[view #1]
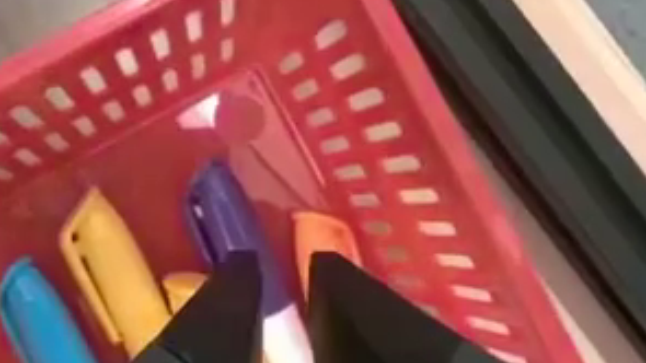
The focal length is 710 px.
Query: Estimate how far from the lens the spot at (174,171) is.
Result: 16.4 cm
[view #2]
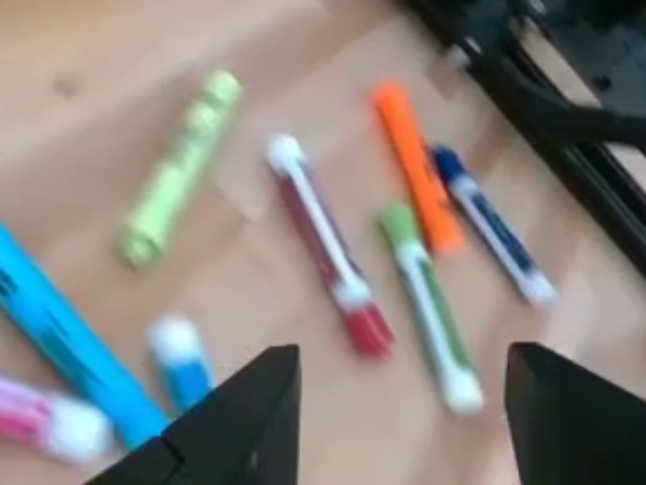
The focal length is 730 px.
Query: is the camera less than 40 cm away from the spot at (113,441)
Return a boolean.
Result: true
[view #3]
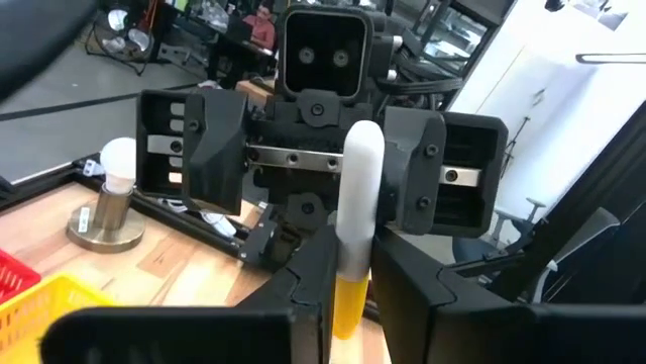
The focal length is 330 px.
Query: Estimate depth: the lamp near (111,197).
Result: 44.7 cm
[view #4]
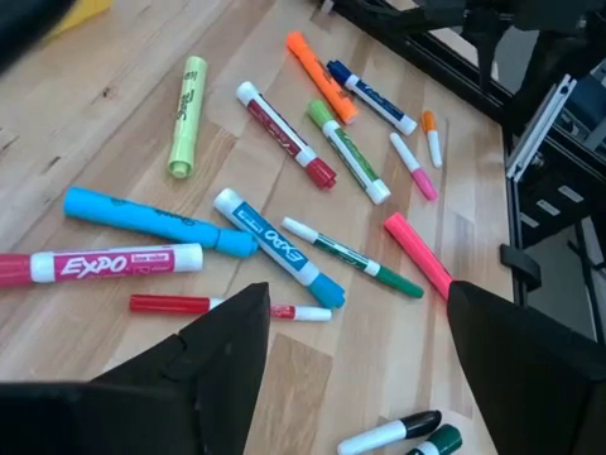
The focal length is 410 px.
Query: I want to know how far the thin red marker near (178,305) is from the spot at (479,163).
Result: 41.9 cm
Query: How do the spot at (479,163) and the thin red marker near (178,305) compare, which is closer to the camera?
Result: the thin red marker near (178,305)
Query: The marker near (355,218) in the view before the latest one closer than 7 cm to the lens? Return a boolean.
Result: false
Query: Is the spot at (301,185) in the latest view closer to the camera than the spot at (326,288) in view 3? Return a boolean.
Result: false
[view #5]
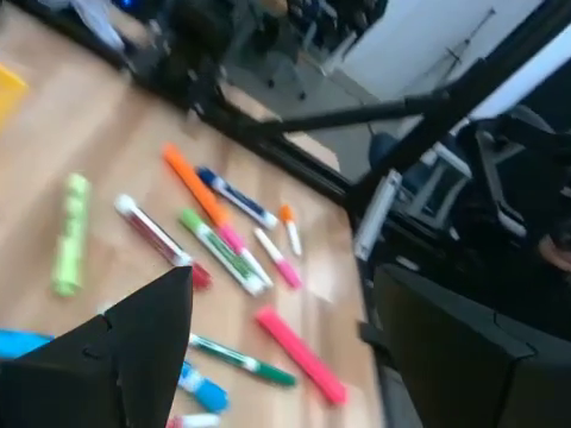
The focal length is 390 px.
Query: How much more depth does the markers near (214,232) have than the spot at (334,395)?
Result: 5.9 cm
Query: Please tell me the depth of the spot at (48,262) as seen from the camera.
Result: 29.3 cm
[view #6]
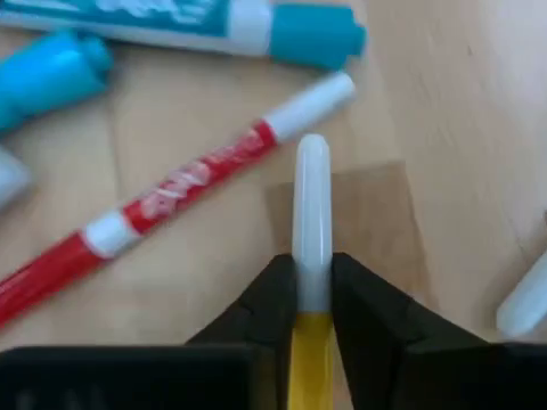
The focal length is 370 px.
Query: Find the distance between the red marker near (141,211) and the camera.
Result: 10.3 cm
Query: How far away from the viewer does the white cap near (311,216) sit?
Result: 10.3 cm
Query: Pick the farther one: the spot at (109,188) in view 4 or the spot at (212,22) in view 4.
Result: the spot at (212,22) in view 4
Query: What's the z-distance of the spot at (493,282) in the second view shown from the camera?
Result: 45.4 cm
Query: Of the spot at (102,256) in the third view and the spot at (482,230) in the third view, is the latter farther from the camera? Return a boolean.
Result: false
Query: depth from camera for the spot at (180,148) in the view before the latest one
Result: 50.3 cm
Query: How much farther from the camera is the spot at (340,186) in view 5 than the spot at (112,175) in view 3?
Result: 25.8 cm
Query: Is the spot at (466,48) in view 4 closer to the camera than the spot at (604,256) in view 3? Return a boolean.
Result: true
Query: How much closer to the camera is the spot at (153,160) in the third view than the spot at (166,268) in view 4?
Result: 8.6 cm
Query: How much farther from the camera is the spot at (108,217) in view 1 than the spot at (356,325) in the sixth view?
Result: 7.5 cm
